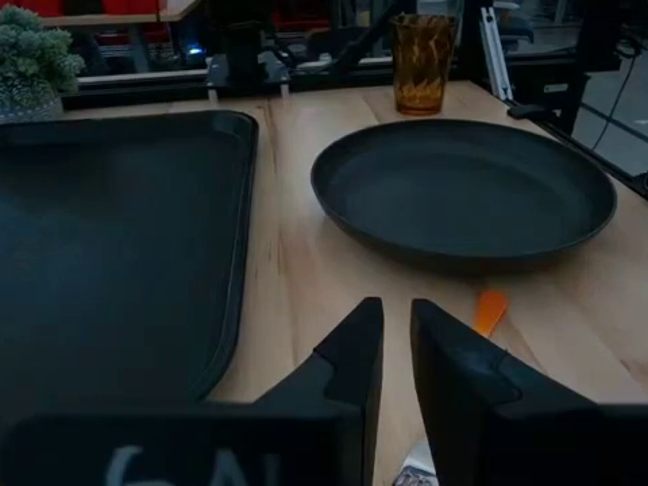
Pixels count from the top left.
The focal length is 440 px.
does the spot at pixel (435, 419) exceed 1 in in distance from the camera
(yes/no) Answer: yes
How far does the spot at pixel (627, 158) sit from the spot at pixel (29, 273)? Round it. Answer: ~121 in
Determine whether the spot at pixel (319, 120) is located at a distance greater than 58 in from the camera. (yes/no) Answer: no
Distance of the spot at pixel (623, 184) from the lens? Round it. Answer: ~16 in
Need to know the nearer one: the spot at pixel (547, 240) or the spot at pixel (627, 158). Answer: the spot at pixel (547, 240)
